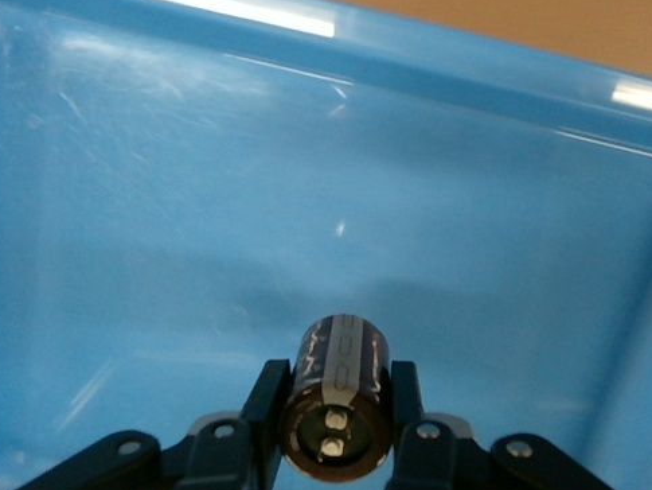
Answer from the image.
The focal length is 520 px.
the capacitor, width
Use cm. Just the number.
2.6
Which of the blue tray or the capacitor is the shorter distance from the camera?
capacitor
What's your best estimate of how long the capacitor is in cm? Just the number.
4.7
